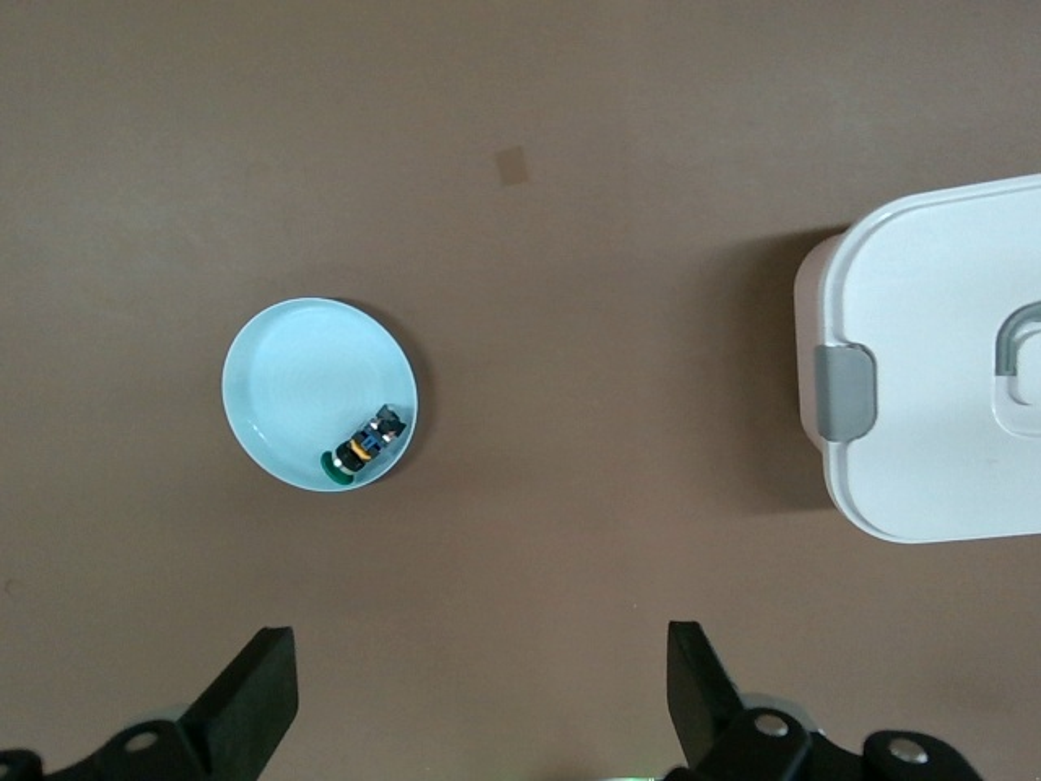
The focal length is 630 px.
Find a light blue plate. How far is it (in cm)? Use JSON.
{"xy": [313, 366], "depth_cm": 59.2}
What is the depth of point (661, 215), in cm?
54.0
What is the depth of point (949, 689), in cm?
63.0
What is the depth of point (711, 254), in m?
0.545
